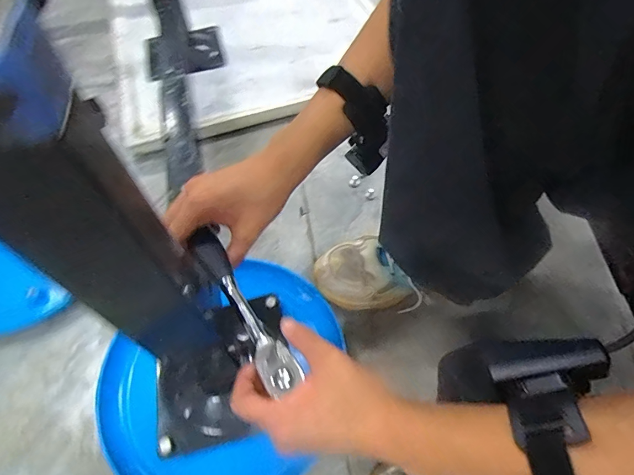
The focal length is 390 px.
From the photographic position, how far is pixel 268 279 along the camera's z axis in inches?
20.92

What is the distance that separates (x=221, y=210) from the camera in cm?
33.9

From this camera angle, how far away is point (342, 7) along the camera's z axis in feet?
2.91

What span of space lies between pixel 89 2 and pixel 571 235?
3.846 feet

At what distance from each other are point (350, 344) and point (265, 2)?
33.95 inches

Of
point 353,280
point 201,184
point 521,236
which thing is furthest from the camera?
point 353,280

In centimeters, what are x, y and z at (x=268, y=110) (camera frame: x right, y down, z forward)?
(-9.0, -23.4, 71.4)

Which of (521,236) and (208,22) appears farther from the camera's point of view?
(208,22)

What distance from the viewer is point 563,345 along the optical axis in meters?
0.25

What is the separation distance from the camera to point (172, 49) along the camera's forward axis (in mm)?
825

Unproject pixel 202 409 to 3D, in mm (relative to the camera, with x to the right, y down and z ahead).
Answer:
(-132, 198, 446)

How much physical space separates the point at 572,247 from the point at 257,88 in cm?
60.5

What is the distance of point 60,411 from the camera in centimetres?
47.5

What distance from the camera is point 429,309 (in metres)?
0.52

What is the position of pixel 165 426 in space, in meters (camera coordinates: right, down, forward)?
(-0.169, 0.211, 0.433)

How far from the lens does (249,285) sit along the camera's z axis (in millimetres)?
522

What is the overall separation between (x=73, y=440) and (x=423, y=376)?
42.3 cm

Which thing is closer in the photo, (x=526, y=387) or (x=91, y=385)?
(x=526, y=387)

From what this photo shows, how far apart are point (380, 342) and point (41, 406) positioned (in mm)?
426

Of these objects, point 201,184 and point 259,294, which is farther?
point 259,294

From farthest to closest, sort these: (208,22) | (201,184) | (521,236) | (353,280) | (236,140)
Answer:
1. (208,22)
2. (236,140)
3. (353,280)
4. (521,236)
5. (201,184)

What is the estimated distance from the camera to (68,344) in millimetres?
517

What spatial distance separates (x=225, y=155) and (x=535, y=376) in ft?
1.98
